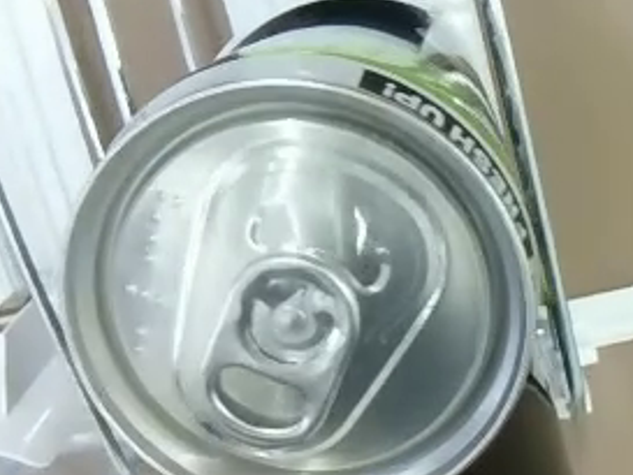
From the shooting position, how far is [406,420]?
9.6cm

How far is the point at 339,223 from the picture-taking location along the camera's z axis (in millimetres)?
90

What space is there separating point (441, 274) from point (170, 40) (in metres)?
0.162

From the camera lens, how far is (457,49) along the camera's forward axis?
214 mm

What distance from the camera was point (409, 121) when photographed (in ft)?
0.282

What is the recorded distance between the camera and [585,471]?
259 mm

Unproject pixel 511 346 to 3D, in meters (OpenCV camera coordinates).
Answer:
(0.022, 0.012, 0.092)

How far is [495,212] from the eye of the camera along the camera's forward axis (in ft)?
0.285

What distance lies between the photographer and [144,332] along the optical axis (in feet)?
0.322

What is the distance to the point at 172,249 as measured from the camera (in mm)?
94

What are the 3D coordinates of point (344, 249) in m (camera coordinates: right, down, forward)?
(0.003, 0.001, 0.091)

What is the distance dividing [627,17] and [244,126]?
16.2cm

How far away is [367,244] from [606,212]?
0.161m

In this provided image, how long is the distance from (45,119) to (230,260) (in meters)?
0.166

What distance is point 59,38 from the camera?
0.760 feet

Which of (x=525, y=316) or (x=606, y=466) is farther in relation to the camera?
(x=606, y=466)

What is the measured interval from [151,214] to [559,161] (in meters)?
0.161

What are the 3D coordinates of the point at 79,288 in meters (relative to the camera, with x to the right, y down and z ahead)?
(-0.028, 0.006, 0.098)

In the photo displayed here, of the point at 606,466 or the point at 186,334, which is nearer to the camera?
the point at 186,334
